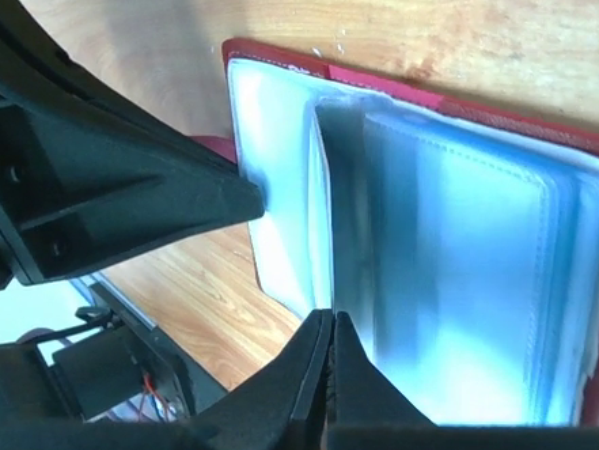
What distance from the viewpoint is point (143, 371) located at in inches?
18.95

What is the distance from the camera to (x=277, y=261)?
0.726ft

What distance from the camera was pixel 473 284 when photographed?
5.34 inches

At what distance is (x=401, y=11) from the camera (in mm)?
138

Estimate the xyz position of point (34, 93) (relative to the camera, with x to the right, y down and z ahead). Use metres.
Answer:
(-0.079, -0.039, 0.184)

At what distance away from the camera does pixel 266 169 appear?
0.667 ft

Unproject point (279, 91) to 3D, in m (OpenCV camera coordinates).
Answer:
(-0.006, -0.041, 0.183)

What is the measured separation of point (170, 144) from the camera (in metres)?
0.20

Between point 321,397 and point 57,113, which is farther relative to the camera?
point 57,113

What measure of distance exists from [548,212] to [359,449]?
0.09m

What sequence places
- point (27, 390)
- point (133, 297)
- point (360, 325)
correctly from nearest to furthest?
point (360, 325) → point (27, 390) → point (133, 297)

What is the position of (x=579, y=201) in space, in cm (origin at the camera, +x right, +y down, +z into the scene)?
(5.4, -0.4, 10.7)

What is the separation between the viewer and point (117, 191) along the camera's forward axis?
0.20 metres

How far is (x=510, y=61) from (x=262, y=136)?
0.320ft

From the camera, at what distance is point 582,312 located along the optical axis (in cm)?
11.6

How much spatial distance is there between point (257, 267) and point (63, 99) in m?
0.09

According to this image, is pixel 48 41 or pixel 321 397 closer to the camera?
pixel 321 397

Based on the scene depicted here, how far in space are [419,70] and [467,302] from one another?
0.189 ft

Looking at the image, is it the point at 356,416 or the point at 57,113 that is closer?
the point at 356,416

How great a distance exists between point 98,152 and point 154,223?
31 mm

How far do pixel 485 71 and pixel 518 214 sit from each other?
3.2 centimetres

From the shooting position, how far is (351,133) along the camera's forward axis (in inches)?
6.15

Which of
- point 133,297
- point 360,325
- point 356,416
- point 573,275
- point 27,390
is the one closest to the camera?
point 356,416
